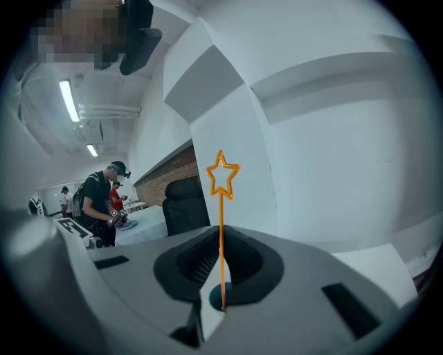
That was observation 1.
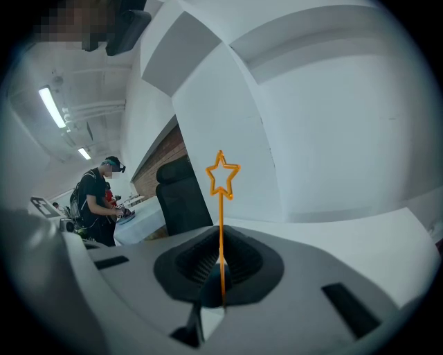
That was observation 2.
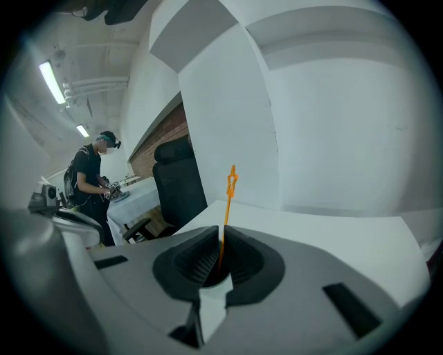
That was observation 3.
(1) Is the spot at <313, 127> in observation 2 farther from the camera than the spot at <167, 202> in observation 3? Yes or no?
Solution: no
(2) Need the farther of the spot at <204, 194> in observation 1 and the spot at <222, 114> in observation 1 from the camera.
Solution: the spot at <204, 194> in observation 1
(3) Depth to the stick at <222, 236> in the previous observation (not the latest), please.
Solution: 9.8 cm
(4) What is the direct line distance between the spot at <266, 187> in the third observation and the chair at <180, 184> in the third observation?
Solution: 59.8 cm
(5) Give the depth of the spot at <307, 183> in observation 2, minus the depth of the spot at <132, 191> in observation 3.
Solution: -67.4 cm
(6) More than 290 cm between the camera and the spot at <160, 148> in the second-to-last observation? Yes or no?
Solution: no
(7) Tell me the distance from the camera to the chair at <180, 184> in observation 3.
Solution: 73.3 cm
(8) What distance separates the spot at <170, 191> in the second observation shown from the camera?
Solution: 79.1 cm
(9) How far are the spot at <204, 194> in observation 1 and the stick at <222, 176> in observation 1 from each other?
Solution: 18.6 cm
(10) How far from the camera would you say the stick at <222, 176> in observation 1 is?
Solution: 50.1 cm
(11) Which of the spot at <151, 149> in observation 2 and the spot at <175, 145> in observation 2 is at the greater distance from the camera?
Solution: the spot at <151, 149> in observation 2
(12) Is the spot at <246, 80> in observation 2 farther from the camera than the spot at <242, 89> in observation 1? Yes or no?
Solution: no
